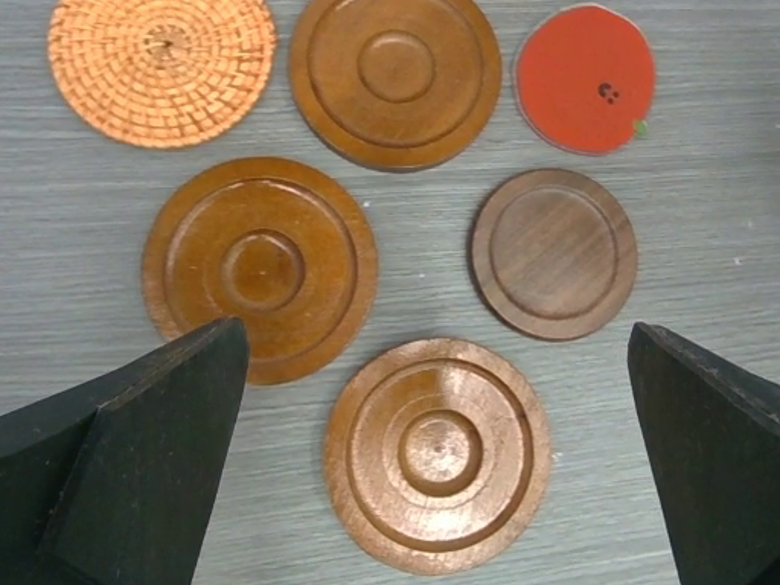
estimated depth of the grooved brown coaster at (261,242) (cm) = 31.5
object width the glossy amber-brown coaster at (436,456) (cm) = 10.8
distance the glossy amber-brown coaster at (436,456) to the grooved brown coaster at (261,242) (cm) = 13.2
